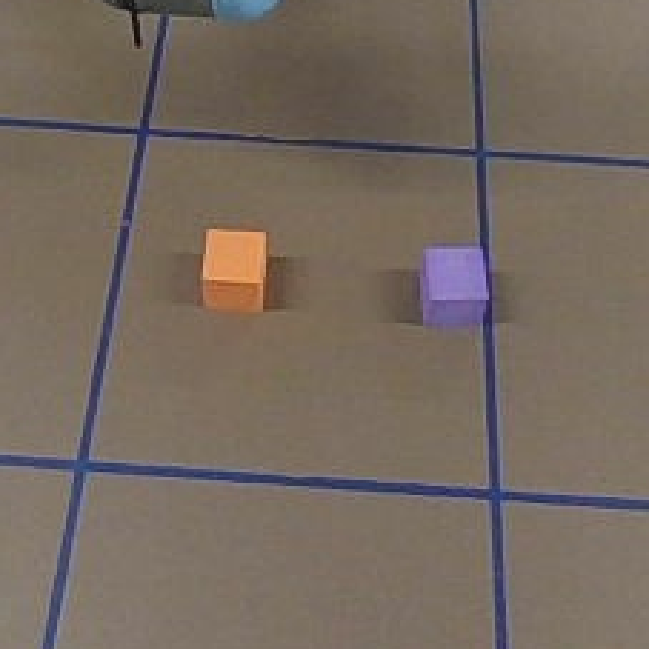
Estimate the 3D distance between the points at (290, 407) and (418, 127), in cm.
38.3
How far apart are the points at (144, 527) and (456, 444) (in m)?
0.309
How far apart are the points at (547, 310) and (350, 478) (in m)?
0.281
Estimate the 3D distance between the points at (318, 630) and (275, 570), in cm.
6.3
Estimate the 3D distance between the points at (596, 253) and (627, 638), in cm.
39.6
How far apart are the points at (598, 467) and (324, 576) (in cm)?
28.5
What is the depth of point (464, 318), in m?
1.101
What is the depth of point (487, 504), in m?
0.999
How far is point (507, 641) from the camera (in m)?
0.930
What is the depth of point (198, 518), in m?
0.988
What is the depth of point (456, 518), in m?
0.991
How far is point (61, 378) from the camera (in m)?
1.067
